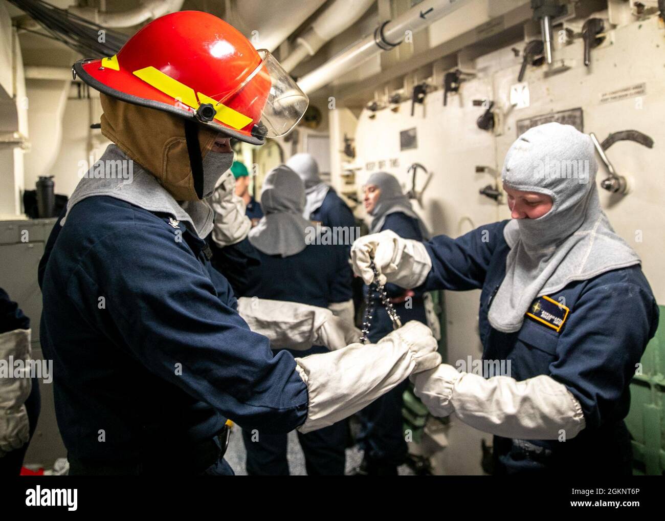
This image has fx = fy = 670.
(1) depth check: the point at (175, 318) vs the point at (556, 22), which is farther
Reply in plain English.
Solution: The point at (556, 22) sits farther back.
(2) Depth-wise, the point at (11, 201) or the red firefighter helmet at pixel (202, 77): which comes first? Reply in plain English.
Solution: Should be the red firefighter helmet at pixel (202, 77).
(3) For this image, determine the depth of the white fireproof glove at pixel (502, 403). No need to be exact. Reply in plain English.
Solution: Roughly 45 inches.
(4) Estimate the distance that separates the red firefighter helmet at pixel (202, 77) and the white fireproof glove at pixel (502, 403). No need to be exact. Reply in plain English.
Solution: Somewhere around 28 inches.
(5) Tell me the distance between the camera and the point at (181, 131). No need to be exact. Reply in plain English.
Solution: Roughly 39 inches.
